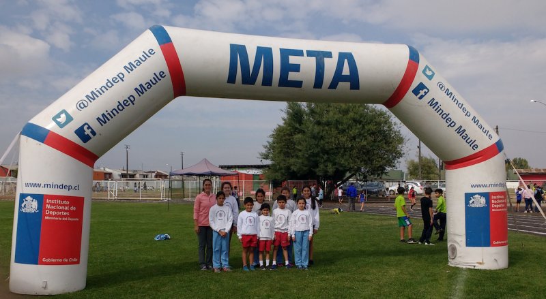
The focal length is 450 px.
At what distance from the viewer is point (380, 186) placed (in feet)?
129

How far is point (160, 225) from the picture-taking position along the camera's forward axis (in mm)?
16688

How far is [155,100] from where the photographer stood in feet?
23.3

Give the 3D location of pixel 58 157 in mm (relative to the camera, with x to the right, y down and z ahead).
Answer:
(-3092, 118, 6473)

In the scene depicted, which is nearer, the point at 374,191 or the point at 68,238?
the point at 68,238

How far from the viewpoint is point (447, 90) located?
8.13 m

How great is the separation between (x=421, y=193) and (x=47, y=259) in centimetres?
3783

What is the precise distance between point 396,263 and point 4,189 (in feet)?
152

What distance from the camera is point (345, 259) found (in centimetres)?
934

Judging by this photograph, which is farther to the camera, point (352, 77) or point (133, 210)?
point (133, 210)

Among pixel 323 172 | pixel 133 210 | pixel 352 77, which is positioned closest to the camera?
pixel 352 77

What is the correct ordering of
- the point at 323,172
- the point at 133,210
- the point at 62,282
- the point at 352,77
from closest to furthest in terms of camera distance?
1. the point at 62,282
2. the point at 352,77
3. the point at 133,210
4. the point at 323,172

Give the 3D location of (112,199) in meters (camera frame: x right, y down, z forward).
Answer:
(-14.20, 4.42, 39.88)

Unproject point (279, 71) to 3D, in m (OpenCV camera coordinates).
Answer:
(0.11, -1.30, 7.42)

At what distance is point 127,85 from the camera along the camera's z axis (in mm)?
6781

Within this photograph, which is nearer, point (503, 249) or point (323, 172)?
point (503, 249)

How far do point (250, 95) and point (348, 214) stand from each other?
1505 cm

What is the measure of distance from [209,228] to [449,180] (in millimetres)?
4686

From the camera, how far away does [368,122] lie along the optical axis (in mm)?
34656

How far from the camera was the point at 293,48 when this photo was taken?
7559mm

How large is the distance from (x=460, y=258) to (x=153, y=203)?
26.7 m

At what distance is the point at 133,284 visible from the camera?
7.21 metres

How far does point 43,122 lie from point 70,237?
171 centimetres
